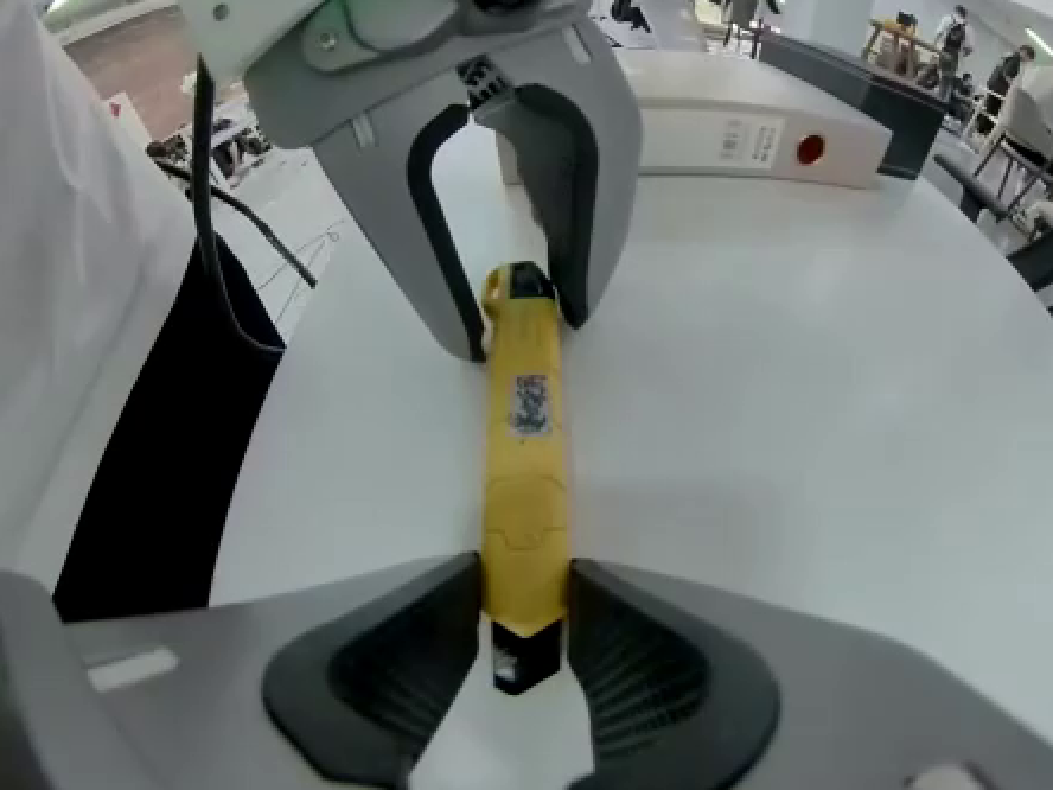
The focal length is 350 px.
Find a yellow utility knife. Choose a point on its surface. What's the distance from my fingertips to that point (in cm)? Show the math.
Where the fingertips would meet: pixel (511, 549), depth ≈ 10.7 cm
Yellow utility knife: pixel (527, 508), depth ≈ 11.0 cm
Forward = object depth - fingertip depth = 11.0 - 10.7 = 0.3 cm
Right of the fingertips ≈ 0.5 cm
Down from the fingertips ≈ -1.2 cm
Straight-line distance = √(forward² + right² + down²) = √(0.3² + 0.5² + (-1.2)²) = 1.3 cm
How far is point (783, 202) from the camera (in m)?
0.21
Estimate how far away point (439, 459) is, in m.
0.14
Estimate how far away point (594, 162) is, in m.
0.11
